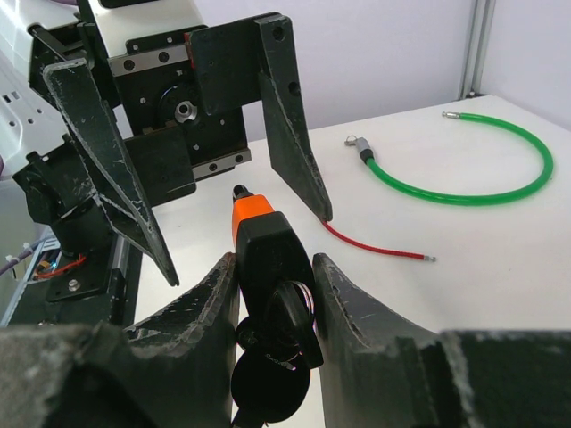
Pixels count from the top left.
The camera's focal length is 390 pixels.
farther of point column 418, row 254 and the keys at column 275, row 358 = point column 418, row 254
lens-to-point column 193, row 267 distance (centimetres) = 47
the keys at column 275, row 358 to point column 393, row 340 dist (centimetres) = 5
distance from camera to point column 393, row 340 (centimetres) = 7
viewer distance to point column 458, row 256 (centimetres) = 44
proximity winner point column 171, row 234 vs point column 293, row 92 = point column 293, row 92
